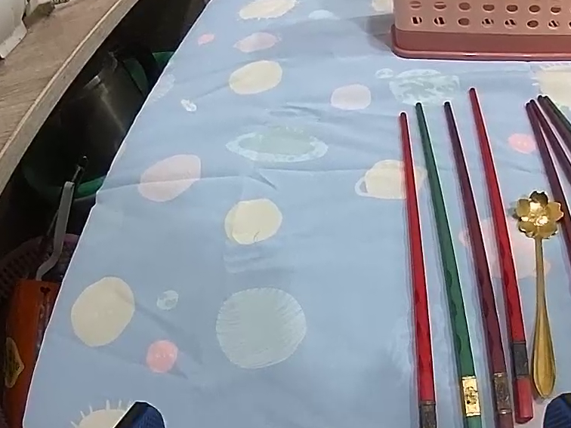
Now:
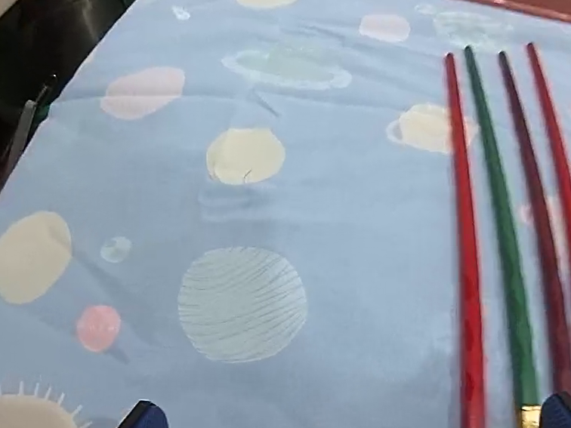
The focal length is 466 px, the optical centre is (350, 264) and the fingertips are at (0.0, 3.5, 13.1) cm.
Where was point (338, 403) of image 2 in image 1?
[332, 388]
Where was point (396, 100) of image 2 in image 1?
[363, 161]
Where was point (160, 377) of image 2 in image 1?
[210, 384]
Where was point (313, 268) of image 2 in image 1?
[309, 298]
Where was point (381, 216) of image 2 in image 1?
[354, 254]
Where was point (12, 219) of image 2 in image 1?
[84, 285]
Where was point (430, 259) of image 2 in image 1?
[393, 281]
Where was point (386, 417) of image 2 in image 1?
[365, 395]
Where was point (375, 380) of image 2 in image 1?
[356, 370]
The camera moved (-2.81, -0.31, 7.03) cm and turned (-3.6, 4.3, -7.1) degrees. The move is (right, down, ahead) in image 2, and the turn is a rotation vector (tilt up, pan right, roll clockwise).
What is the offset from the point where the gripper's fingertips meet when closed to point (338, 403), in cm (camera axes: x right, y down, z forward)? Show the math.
Same point in image 1: (332, 388)
Lens distortion: small
With the camera's turn undone = (332, 388) rotated by (3.6, -4.3, 7.1) degrees = (284, 353)
Parallax in x = 284 − 338 = -54 px
Pixels from centre = 284 − 350 = -66 px
Depth = (focal length × move right − pixels from centre × move ahead) / parallax = (466 × (-2.81) − (-66) × 7.03) / (-54) = (-1309.46 − (-463.98)) / (-54) = -845.48 / (-54) = 15.7 cm
Right of the camera = (x − centre x) × depth / focal length = (338 − 350) × 15.7 / 466 = -0.4 cm
Down from the camera = (y − centre y) × depth / focal length = (403 − 264) × 15.7 / 466 = 4.7 cm
From the fingertips = (right, down, depth) − fingertips = (-0.4, 4.7, 15.7) − (0.0, 3.5, 13.1) = (-0.4, 1.2, 2.6) cm
Would the fingertips close on that exact spot? no
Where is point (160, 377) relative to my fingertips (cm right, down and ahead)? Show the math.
Same point in image 1: (210, 384)
Lens distortion: significant, but it mostly cancels in the depth
With the camera's turn undone = (210, 384) rotated by (3.6, -4.3, 7.1) degrees = (161, 336)
Parallax in y = 336 − 377 = -41 px
Pixels from centre = 336 − 264 = 72 px
Depth = (focal length × move down − pixels from centre × move ahead) / parallax = (466 × (-0.31) − 72 × 7.03) / (-41) = (-144.46 − 506.16) / (-41) = -650.62 / (-41) = 15.9 cm
Right of the camera ≈ -7.1 cm
Down from the camera ≈ 4.2 cm
From the fingertips = (right, down, depth) − fingertips = (-7.1, 4.2, 15.9) − (0.0, 3.5, 13.1) = (-7.1, 0.7, 2.8) cm
Would the fingertips close on that exact spot? no
